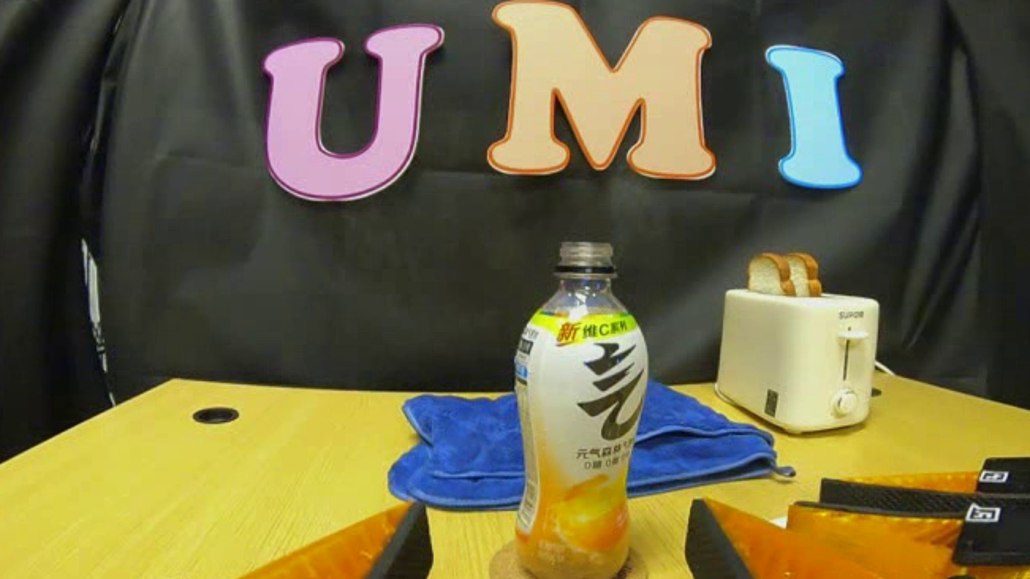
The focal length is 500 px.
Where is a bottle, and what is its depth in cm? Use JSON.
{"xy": [584, 366], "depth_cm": 20.9}
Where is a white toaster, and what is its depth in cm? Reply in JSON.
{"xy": [795, 339], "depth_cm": 50.2}
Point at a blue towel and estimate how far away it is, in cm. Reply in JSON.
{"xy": [458, 473], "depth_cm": 35.7}
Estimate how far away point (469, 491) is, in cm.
34.4
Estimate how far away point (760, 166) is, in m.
0.77
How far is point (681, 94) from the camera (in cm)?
71.8
